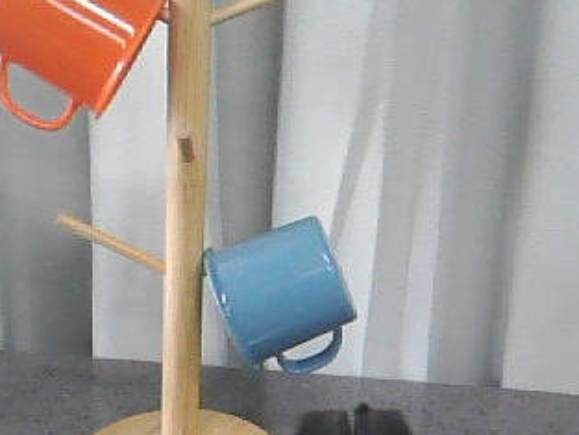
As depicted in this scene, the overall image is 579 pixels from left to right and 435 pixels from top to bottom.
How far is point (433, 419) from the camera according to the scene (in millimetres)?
641

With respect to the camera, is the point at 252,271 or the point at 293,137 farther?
the point at 293,137

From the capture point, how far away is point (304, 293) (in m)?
0.496

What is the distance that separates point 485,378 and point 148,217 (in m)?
0.289

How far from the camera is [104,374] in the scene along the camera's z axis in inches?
26.76

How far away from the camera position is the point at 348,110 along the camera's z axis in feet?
2.027

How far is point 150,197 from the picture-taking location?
2.167ft

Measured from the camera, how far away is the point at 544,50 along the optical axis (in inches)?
24.05

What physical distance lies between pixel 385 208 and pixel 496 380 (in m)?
0.175

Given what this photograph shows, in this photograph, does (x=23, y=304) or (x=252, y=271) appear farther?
(x=23, y=304)

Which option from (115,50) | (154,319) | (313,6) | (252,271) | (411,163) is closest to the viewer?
(115,50)

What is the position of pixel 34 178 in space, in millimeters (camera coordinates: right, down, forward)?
(-190, -29, 700)

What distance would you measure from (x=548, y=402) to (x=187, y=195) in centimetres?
34.0

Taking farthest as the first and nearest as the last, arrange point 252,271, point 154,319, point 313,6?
point 154,319 > point 313,6 > point 252,271

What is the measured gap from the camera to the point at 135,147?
0.654 metres

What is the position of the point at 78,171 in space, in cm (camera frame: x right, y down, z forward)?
(-15.8, -3.4, 70.0)

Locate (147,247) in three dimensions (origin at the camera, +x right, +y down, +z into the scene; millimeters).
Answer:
(-104, 22, 673)

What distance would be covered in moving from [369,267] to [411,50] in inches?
6.23

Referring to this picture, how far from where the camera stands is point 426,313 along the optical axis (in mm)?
681

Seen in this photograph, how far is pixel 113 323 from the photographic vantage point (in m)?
0.712

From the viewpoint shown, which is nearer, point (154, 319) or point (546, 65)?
point (546, 65)

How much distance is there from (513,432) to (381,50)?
0.279 m

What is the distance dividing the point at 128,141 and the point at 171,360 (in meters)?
0.188
